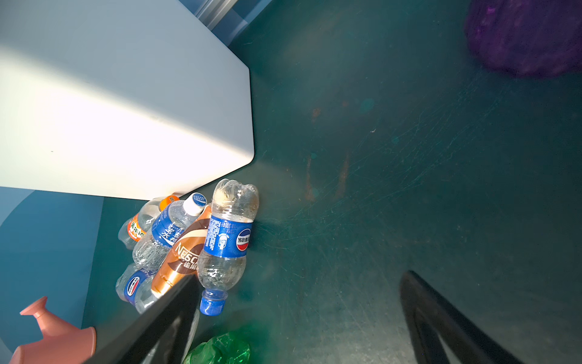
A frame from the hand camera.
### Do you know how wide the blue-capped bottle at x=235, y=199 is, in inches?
It's about 2 in across.

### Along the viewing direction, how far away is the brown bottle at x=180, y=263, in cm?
That's 29 cm.

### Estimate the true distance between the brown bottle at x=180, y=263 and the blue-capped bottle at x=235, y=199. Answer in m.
About 0.13 m.

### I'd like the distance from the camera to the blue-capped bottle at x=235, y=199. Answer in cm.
About 26 cm from the camera.

